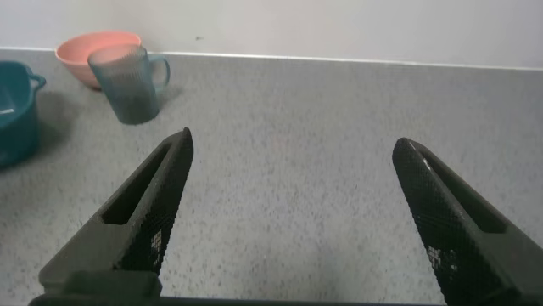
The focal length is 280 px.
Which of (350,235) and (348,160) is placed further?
(348,160)

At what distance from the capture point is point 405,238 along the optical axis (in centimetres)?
26.8

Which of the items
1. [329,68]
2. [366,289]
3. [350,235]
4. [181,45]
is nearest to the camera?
[366,289]

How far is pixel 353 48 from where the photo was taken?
538 mm

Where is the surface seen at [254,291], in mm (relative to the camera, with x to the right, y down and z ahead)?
(-12, 113, 231)

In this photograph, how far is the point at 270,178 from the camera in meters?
0.320

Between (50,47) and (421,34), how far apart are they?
0.748 m

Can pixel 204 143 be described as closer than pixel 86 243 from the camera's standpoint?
No

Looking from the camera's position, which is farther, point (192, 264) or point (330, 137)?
point (330, 137)

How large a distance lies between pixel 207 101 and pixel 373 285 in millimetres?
331

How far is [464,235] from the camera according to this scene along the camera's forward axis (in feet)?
0.250

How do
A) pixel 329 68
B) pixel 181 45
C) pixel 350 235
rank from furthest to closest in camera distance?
pixel 181 45 > pixel 329 68 > pixel 350 235

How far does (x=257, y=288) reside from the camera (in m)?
0.233

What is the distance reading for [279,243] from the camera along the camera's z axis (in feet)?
0.863

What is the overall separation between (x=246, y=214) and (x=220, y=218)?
0.089 ft

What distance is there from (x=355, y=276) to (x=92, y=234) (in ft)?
0.741

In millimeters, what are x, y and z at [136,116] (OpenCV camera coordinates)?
(-184, -55, 379)

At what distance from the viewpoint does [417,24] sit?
502 mm

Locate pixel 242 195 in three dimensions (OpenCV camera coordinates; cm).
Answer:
(-3.0, 4.3, 30.3)

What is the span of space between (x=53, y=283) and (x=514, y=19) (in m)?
0.697

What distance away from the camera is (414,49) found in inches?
20.90

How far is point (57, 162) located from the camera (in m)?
0.333

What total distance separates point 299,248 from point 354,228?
0.061 meters
